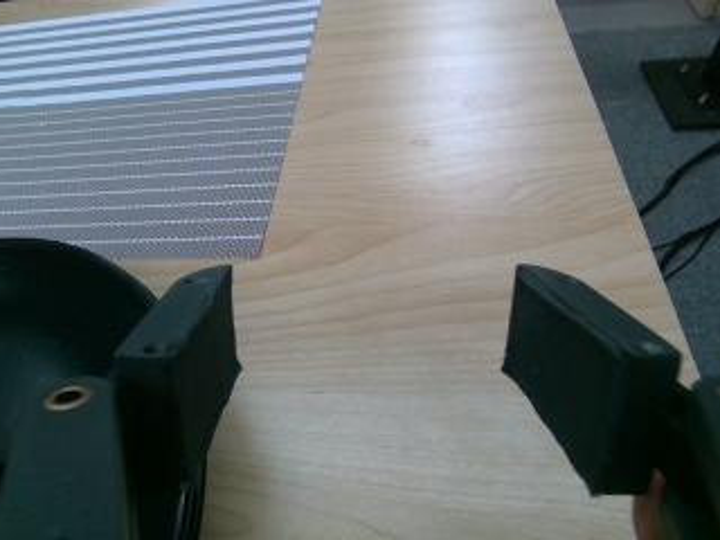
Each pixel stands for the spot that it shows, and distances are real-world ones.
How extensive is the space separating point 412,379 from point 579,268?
86 millimetres

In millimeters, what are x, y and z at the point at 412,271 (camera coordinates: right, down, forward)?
(23, 0, 218)

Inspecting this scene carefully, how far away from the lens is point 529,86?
0.953 feet

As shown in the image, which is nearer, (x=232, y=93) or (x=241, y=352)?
(x=241, y=352)

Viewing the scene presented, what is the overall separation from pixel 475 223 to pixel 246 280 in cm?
10.9

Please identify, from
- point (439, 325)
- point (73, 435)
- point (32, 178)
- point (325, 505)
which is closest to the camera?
point (73, 435)

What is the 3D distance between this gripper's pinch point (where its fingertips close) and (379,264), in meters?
0.109

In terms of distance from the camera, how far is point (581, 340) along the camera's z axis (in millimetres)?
80

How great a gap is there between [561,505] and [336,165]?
0.615 feet

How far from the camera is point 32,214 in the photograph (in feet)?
0.890

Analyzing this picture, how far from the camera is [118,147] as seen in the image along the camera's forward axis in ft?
0.994

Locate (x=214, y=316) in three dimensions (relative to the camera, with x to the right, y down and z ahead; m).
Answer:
(-0.027, 0.009, 0.090)

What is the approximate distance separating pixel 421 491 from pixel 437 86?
234mm

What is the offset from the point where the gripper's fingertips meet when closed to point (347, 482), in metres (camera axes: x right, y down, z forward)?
(-0.007, 0.066, 0.053)

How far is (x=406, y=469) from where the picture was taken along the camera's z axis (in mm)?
167

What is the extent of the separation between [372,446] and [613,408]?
4.44 inches

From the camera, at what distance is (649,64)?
144.9 cm

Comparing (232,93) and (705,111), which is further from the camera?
(705,111)

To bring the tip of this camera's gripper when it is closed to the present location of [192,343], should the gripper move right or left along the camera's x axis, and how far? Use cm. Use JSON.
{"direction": "left", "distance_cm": 2.9}

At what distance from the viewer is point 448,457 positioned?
168 mm

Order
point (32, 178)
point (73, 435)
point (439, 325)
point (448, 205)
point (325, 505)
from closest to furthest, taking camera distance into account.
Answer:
point (73, 435), point (325, 505), point (439, 325), point (448, 205), point (32, 178)

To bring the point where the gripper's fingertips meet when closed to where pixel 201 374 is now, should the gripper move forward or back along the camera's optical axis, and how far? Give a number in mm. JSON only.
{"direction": "back", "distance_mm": 31}

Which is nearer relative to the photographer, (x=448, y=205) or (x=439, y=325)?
(x=439, y=325)

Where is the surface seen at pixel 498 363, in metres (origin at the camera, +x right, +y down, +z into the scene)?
(0.052, 0.035, 0.187)

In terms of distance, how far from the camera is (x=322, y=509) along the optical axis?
0.161 metres

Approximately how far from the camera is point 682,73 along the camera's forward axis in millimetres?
1400

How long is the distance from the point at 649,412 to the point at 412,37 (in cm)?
32.6
